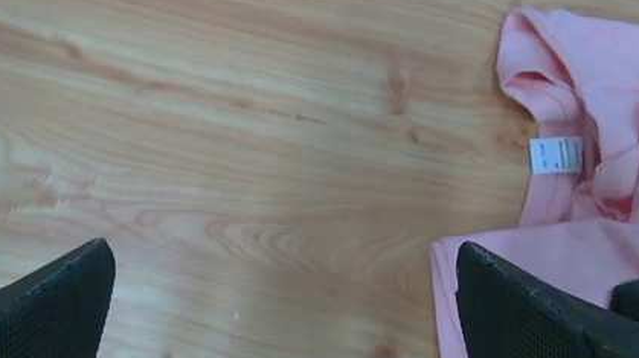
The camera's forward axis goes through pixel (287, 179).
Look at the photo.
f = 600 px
- Give three numbers, x, y, z, in millimetres: the position of the white label relative to the camera, with axes x right, y down, z forward.
= 180, -18, 399
